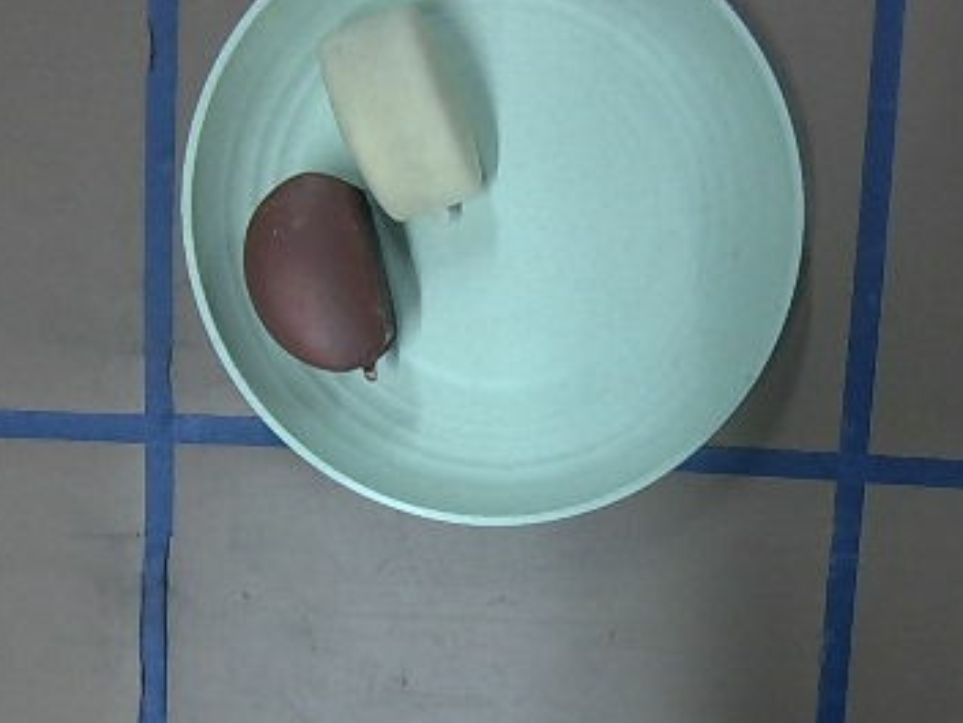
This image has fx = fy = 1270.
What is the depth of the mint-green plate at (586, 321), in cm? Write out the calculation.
True size ≈ 20.0 cm
Opposite edges: (184, 208), (802, 208)
Size in the image = 802 − 184 = 618 px
Depth = focal length × true size / size in the image = 1270 × 20.0 / 618 = 41.1 cm
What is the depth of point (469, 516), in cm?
42.0
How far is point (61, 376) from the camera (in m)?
0.442
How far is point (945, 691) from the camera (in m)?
0.448
